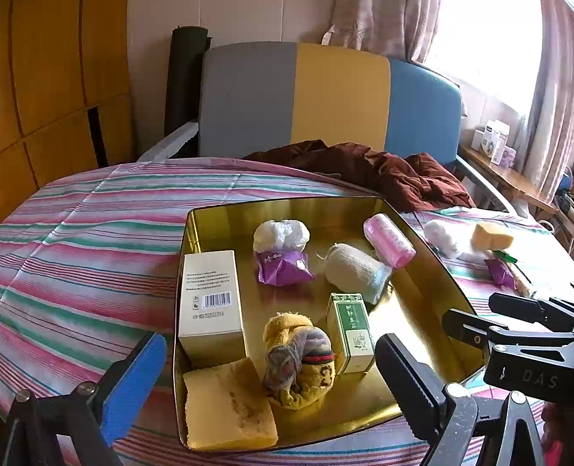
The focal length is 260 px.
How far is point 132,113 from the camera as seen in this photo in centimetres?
116.5

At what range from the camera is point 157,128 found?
1234 millimetres

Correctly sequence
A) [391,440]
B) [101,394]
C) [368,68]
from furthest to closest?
[368,68] → [391,440] → [101,394]

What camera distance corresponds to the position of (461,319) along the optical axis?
0.14 m

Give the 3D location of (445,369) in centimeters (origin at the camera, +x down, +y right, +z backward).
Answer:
(13.9, 17.4, -20.8)

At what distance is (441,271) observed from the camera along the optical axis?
25.7 centimetres

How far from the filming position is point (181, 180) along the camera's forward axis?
498mm

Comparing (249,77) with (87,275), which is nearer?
(87,275)

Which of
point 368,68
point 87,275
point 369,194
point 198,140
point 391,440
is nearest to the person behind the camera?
point 391,440

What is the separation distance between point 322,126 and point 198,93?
0.56m

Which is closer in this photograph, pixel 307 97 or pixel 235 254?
pixel 235 254

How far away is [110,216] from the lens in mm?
389

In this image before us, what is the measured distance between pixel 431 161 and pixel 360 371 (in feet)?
2.48

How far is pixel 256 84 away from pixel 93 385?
1056 millimetres

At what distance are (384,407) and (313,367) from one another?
9.8 centimetres

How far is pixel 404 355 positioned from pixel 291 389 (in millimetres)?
103

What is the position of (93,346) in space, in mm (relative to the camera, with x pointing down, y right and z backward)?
(116, -205, -196)

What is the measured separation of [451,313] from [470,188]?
163.5 centimetres

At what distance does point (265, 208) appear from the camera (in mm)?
344

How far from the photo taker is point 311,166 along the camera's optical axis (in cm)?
56.8

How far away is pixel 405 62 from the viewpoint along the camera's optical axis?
0.86 meters

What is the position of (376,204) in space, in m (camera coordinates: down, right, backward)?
(-0.045, 0.134, -0.371)

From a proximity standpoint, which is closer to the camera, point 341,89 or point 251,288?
point 251,288
